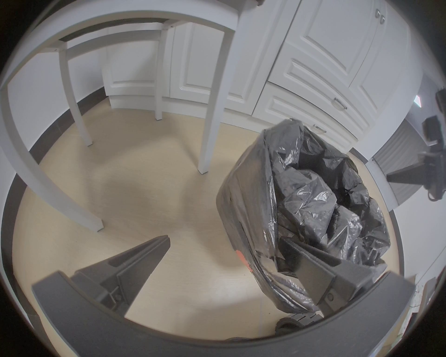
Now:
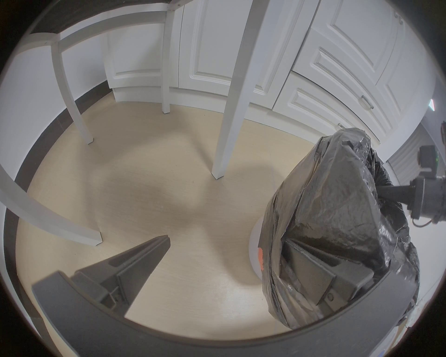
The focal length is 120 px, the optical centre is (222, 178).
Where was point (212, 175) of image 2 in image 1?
[199, 171]
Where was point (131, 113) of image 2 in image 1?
[126, 119]
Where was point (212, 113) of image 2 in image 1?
[199, 119]
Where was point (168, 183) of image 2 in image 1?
[161, 178]
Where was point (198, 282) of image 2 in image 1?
[187, 259]
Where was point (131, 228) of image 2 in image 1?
[130, 215]
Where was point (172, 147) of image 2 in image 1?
[164, 149]
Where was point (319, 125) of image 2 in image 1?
hidden
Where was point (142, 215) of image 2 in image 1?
[139, 204]
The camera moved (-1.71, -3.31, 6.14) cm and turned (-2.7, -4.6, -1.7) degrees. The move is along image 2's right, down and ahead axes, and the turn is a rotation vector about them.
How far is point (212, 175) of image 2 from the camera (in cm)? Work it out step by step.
In image 1: (199, 171)
Lens distortion: small
With the camera's turn undone = (199, 171) rotated by (2.7, 4.6, 1.7) degrees = (209, 165)
Disparity in y = 165 − 175 = -10 px
Pixels from centre = 165 − 178 = -13 px
Depth = (focal length × move down − pixels from centre × move ahead) / disparity = (120 × (-3.31) − (-13) × 6.14) / (-10) = (-397.2 − (-79.82)) / (-10) = -317.38 / (-10) = 31.7 cm
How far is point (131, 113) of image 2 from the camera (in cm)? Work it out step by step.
In image 1: (126, 119)
Lens distortion: too large to triangulate
Depth by eye ≈ 40.4 cm
